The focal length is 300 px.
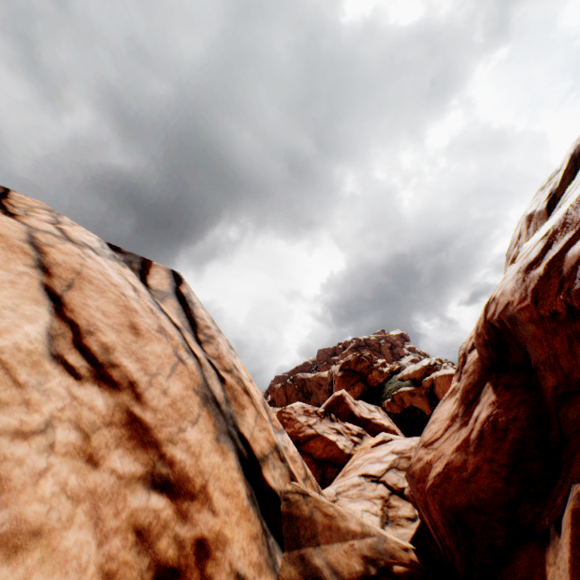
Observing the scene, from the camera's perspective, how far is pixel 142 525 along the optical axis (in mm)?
4838

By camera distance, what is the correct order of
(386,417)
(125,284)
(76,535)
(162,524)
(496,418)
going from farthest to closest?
(386,417) → (125,284) → (496,418) → (162,524) → (76,535)

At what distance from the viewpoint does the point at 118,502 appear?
463 centimetres

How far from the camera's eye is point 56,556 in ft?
11.3

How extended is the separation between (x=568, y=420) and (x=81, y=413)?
8.26 metres

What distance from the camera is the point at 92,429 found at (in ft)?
16.0

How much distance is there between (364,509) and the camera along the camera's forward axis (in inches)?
453

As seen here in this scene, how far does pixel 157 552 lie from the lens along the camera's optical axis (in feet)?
15.8

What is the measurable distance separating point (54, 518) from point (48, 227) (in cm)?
641

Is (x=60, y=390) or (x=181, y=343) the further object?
(x=181, y=343)

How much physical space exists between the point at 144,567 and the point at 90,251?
709cm

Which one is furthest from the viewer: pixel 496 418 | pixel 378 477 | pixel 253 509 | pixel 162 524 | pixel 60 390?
pixel 378 477

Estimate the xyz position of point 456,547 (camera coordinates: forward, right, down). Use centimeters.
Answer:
(677, 374, 582)

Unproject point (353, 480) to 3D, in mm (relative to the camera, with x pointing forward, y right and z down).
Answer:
(13830, 2907, 8797)

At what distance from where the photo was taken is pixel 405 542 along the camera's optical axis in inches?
350

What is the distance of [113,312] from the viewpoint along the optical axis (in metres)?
6.98

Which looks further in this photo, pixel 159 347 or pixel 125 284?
pixel 125 284

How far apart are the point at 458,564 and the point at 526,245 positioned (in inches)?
305

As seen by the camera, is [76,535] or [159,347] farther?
[159,347]

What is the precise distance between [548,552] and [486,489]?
1.81 meters

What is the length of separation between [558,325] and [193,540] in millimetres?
7513

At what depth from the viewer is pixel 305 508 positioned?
331 inches

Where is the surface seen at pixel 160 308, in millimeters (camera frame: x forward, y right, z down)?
(9471, -4108, 591)
